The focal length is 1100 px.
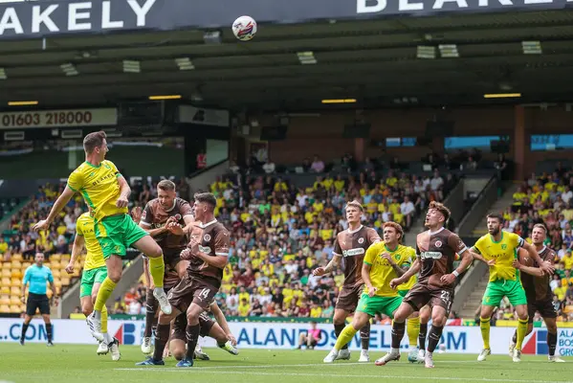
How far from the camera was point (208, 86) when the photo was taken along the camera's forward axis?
3863 cm

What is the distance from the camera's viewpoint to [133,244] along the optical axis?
14134 millimetres

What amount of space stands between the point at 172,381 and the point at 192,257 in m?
3.28

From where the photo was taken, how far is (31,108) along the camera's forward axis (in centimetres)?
4475

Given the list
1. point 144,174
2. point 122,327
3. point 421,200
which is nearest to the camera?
point 122,327

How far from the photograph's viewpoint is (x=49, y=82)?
39.0 metres

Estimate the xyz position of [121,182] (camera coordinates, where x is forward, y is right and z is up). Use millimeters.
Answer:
(14290, -2147, 118)

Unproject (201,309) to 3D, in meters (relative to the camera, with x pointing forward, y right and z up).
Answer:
(14.05, -1.09, -1.51)

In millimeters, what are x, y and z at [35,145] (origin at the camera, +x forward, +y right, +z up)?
(45067, -10253, 1898)

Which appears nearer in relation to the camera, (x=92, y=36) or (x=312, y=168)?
(x=92, y=36)

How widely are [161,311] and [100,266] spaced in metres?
1.63

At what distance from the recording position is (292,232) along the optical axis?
3647cm

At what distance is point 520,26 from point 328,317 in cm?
943

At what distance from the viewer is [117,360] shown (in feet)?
51.2

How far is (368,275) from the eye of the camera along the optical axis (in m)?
16.5

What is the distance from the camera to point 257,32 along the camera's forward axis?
95.1ft

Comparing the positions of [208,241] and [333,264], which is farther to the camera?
[333,264]

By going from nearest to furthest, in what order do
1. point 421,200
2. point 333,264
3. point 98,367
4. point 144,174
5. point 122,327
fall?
1. point 98,367
2. point 333,264
3. point 122,327
4. point 421,200
5. point 144,174

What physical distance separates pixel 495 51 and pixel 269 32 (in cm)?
672

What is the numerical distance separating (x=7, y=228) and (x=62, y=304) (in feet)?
28.0

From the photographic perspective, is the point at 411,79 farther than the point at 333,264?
Yes

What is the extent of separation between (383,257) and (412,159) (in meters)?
25.2

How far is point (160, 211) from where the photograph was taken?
1586 cm
